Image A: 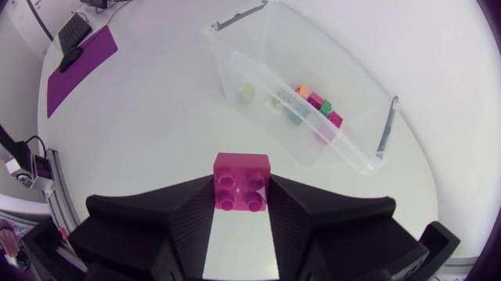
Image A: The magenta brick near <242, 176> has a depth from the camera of 9.7 centimetres.
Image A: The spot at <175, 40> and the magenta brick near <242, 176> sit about 46.6 centimetres from each other.
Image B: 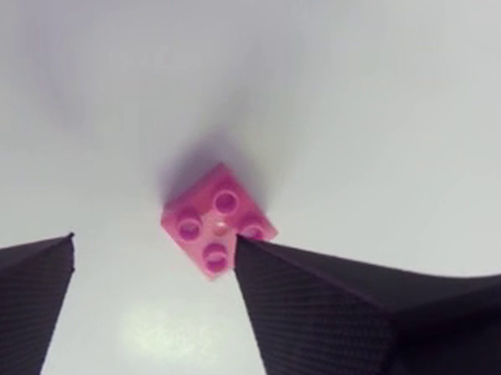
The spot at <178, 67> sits 14.2 centimetres from the camera.
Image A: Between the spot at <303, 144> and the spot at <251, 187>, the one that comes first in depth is the spot at <251, 187>.
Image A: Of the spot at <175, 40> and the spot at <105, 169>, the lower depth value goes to the spot at <105, 169>.
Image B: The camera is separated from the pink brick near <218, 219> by 14.5 centimetres.
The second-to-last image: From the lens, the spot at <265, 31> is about 31.3 centimetres away.
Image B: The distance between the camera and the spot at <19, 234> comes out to 14.2 centimetres.
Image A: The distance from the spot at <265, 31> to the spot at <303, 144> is 24.0 centimetres.
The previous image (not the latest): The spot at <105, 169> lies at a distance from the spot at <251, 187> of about 36.0 centimetres.
